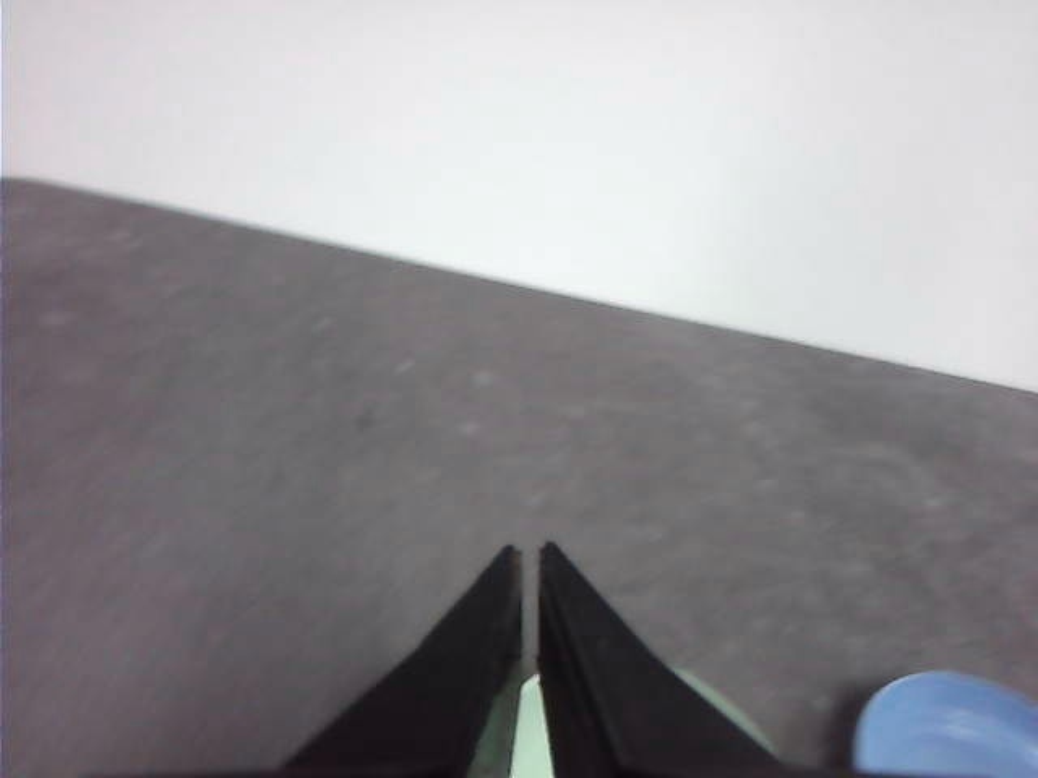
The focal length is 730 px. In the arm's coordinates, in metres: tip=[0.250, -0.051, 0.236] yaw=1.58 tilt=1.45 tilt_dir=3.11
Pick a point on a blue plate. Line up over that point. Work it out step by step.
Blue plate: pixel (946, 730)
Spot straight below the gripper: below the picture
Error right in the picture: about 0.305 m
Error up in the picture: about 0.186 m
Picture right, in the arm's axes = (cos(yaw), sin(yaw)) = (cos(1.58), sin(1.58)) = (-0.009, 1.000)
Picture up, in the arm's axes = (-sin(yaw), cos(yaw)) = (-1.000, -0.009)
Move = error right * picture right + error up * picture up = 0.305 * (-0.009, 1.000) + 0.186 * (-1.000, -0.009) = (-0.189, 0.303) m
Goal = tip + move = (0.250, -0.051) + (-0.189, 0.303) = (0.061, 0.252) m
Length of the move = sqrt((-0.189)^2 + 0.303^2) = 0.357 m
Lined up before the move (within 0.02 m)? 0.357 >= 0.02, so no
